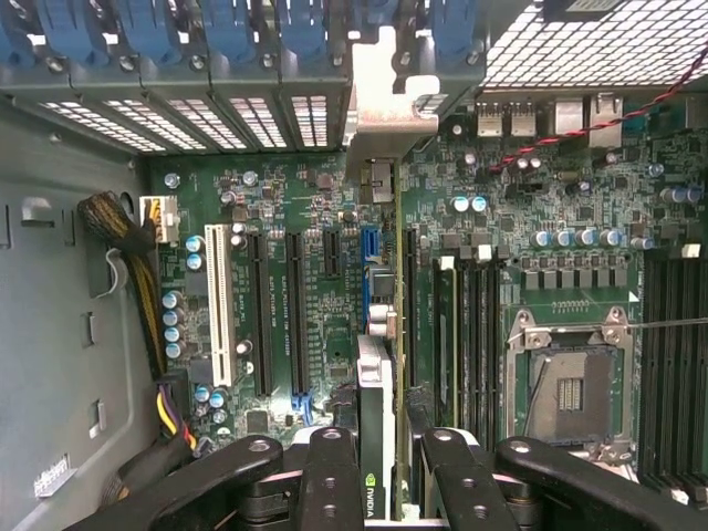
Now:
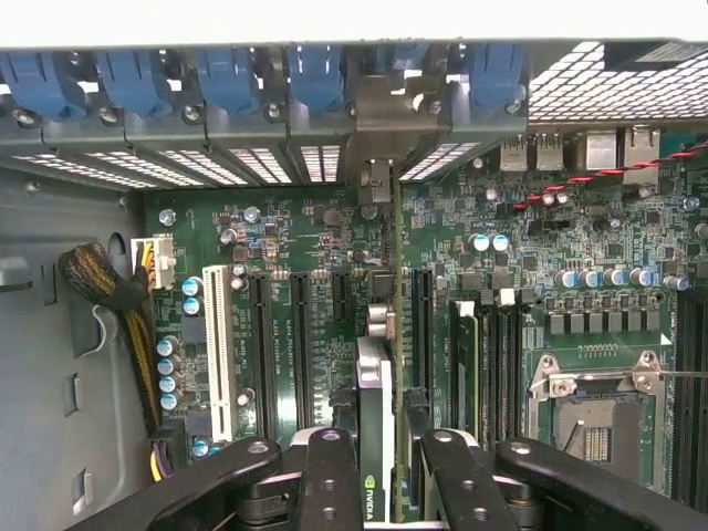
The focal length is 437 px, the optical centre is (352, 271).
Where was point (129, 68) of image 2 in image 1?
[147, 19]
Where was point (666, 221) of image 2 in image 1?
[633, 186]
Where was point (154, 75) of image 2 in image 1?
[167, 26]
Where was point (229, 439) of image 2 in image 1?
[228, 386]
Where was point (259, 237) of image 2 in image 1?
[256, 199]
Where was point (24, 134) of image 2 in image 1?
[55, 79]
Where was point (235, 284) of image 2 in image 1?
[234, 241]
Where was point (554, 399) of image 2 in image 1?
[530, 351]
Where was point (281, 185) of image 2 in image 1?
[277, 150]
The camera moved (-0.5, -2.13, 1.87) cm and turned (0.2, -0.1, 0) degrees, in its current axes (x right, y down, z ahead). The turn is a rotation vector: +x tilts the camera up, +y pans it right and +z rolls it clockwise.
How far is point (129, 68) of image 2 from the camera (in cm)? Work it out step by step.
In image 1: (147, 19)
Lens distortion: small
Corrected for the turn = (147, 19) rotated by (-0.2, 0.1, 0) degrees = (148, 21)
Disparity in y = 21 - 68 = -47 px
Pixels from centre = 21 - 271 = -250 px
Depth = (focal length * move down - pixels from centre * move ahead) / disparity = (437 * (-2.13) - (-250) * 1.87) / (-47) = (-930.81 - (-467.5)) / (-47) = -463.31 / (-47) = 9.9 cm
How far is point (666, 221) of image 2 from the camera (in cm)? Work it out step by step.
In image 1: (633, 186)
Lens distortion: small
Corrected for the turn = (633, 186) rotated by (-0.2, 0.1, 0) degrees = (634, 187)
Disparity in y = 187 - 221 = -34 px
Pixels from centre = 187 - 271 = -84 px
Depth = (focal length * move down - pixels from centre * move ahead) / disparity = (437 * (-2.13) - (-84) * 1.87) / (-34) = (-930.81 - (-157.08)) / (-34) = -773.73 / (-34) = 22.8 cm
